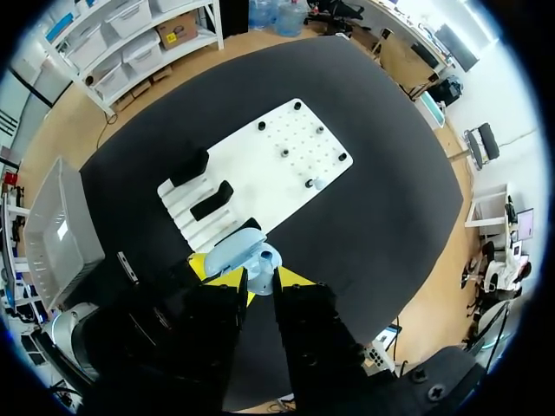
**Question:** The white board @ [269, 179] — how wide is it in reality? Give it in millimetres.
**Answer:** roughly 158 millimetres

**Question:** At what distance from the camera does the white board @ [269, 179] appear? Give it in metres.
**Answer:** roughly 0.274 metres

